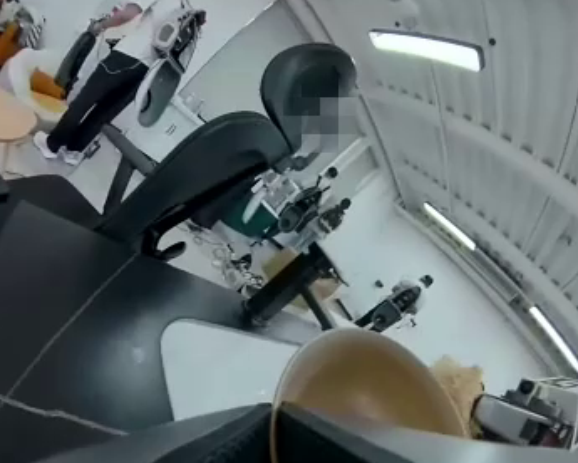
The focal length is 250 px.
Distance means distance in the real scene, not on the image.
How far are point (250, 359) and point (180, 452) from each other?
0.333 meters

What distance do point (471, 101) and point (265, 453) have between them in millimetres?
3103

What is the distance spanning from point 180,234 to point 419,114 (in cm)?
299.9

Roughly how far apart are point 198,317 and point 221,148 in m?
0.227

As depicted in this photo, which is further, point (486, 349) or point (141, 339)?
point (486, 349)

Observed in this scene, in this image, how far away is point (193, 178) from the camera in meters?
0.304

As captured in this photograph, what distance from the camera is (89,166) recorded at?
5.918ft

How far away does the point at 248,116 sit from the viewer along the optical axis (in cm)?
26.9

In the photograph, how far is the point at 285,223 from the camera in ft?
12.708

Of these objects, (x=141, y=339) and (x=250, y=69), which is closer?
(x=141, y=339)

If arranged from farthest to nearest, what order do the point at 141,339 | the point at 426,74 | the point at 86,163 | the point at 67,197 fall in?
the point at 426,74 > the point at 86,163 > the point at 67,197 > the point at 141,339

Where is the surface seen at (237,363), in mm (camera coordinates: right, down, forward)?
(-74, 186, 323)

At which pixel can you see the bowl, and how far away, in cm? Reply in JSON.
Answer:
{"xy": [376, 396], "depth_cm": 12.9}

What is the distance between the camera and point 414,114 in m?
3.105

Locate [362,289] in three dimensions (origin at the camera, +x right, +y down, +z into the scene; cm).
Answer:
(147.0, 111.2, 482.0)

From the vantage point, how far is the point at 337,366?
0.129 m

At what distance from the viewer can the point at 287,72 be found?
339 mm

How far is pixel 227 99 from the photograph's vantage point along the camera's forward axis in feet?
10.106
